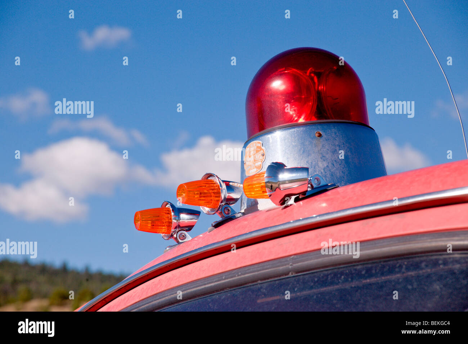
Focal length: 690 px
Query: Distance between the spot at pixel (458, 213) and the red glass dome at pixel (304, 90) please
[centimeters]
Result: 42.7 centimeters
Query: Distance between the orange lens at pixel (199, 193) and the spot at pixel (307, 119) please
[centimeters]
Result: 21.4 centimeters
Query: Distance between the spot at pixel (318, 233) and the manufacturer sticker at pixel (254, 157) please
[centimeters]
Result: 32.7 centimeters
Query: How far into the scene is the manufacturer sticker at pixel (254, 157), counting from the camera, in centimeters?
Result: 113.4 centimeters
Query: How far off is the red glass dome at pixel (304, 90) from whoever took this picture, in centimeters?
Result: 111.4 centimeters
